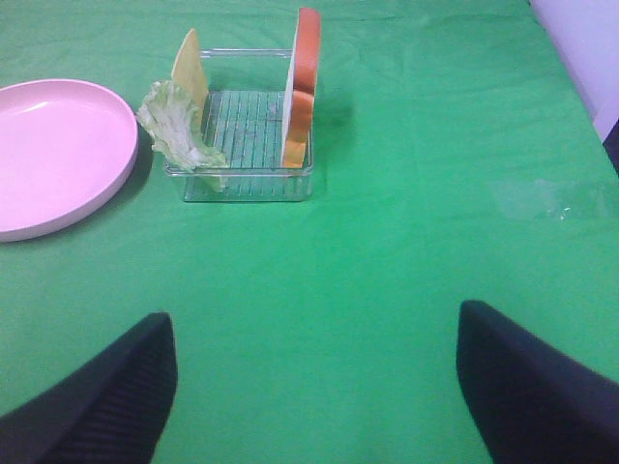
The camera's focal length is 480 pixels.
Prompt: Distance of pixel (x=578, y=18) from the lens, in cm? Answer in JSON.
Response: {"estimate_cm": 59.9}

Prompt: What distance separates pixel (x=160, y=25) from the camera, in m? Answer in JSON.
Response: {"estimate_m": 0.649}

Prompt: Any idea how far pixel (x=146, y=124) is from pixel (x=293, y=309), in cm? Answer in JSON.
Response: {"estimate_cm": 19.7}

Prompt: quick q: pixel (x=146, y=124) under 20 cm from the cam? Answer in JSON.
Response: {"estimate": false}

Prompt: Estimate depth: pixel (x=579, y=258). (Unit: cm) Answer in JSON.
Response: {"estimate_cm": 42.5}

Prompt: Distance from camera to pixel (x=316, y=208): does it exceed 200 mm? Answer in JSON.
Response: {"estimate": true}

